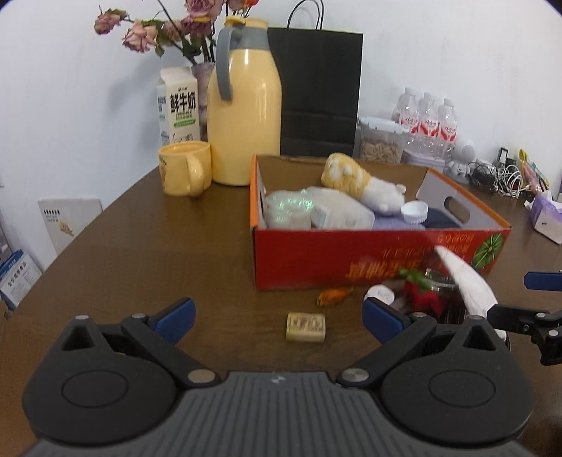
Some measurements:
**Question:** Give your best guess for how wide the small tan eraser seen at (303, 327) is.
**Answer:** 0.031 metres

**Question:** Identify the one closer to the camera: the plush toy seen at (344, 175) or the small tan eraser seen at (303, 327).
**Answer:** the small tan eraser

**Question:** What's the range from the camera to the box seen at (176, 89)?
**Answer:** 0.443 metres

